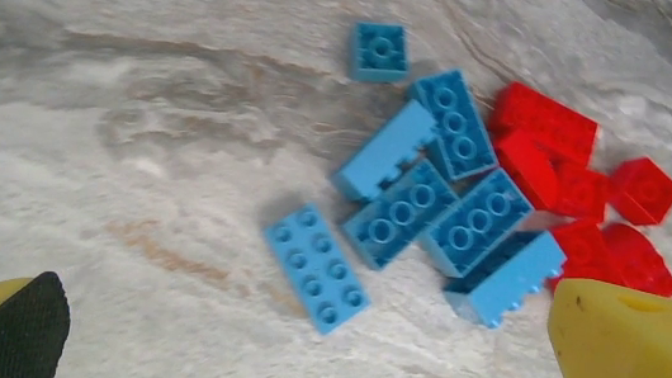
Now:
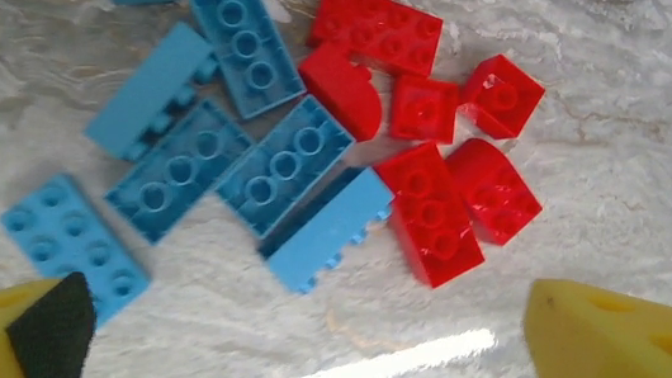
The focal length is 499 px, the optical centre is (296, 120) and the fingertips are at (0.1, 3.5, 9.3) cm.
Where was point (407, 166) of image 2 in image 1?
[574, 236]
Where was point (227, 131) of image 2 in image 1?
[438, 187]
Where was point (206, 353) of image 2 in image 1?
[396, 371]
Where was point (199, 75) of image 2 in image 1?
[423, 141]
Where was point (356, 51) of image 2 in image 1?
[535, 139]
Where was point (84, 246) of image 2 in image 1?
[327, 262]
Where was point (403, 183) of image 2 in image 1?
[571, 249]
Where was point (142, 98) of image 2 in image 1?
[383, 153]
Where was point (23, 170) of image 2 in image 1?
[271, 197]
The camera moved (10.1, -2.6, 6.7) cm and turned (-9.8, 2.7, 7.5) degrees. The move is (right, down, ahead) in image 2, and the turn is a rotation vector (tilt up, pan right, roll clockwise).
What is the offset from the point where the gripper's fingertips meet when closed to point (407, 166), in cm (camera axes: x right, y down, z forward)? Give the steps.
In image 1: (574, 236)
Lens distortion: small
Without the rotation = (574, 236) rotated by (9.8, -2.7, -7.5) degrees = (546, 113)
Parallax in x = 546 - 407 = 139 px
Pixels from centre = 546 - 296 = 250 px
Depth = (focal length * move right - pixels from centre * move ahead) / parallax = (499 * 10.1 - 250 * 6.7) / 139 = (5039.9 - 1675) / 139 = 3364.9 / 139 = 24.2 cm
Right of the camera = (x - centre x) * depth / focal length = (407 - 296) * 24.2 / 499 = 5.4 cm
Down from the camera = (y - centre y) * depth / focal length = (166 - 120) * 24.2 / 499 = 2.2 cm
Offset = (right, down, depth) - fingertips = (5.4, 2.2, 24.2) - (0.1, 3.5, 9.3) = (5.3, -1.3, 14.9) cm
Between the fingers? no
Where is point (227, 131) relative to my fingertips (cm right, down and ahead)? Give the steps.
In image 1: (438, 187)
Lens distortion: small
Without the rotation = (438, 187) rotated by (9.8, -2.7, -7.5) degrees = (414, 84)
Parallax in x = 414 - 227 = 187 px
Pixels from centre = 414 - 296 = 118 px
Depth = (focal length * move right - pixels from centre * move ahead) / parallax = (499 * 10.1 - 118 * 6.7) / 187 = (5039.9 - 790.6) / 187 = 4249.3 / 187 = 22.7 cm
Right of the camera = (x - centre x) * depth / focal length = (227 - 296) * 22.7 / 499 = -3.1 cm
Down from the camera = (y - centre y) * depth / focal length = (131 - 120) * 22.7 / 499 = 0.5 cm
Offset = (right, down, depth) - fingertips = (-3.1, 0.5, 22.7) - (0.1, 3.5, 9.3) = (-3.2, -3.0, 13.4) cm
Between the fingers? no
